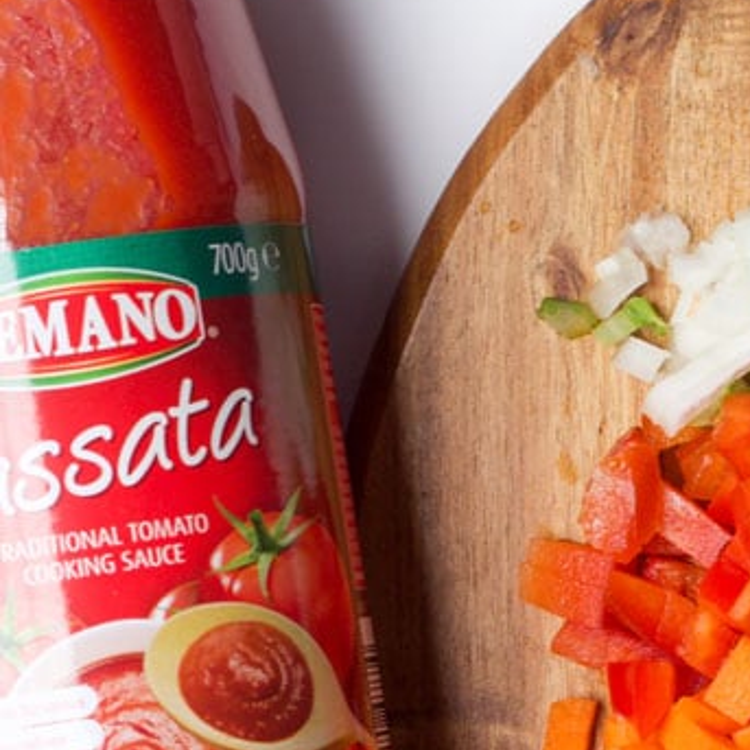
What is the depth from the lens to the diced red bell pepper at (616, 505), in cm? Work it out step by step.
Opposite edges: (653, 438), (588, 545)
Real size across the line of sight ≈ 2.0 cm
Apparent size = √((653 − 588)² + (545 − 438)²) = 125 px
Focal length ≈ 4340 px
Distance = focal length × real size / apparent size = 4340 × 2.0 / 125 = 69.4 cm
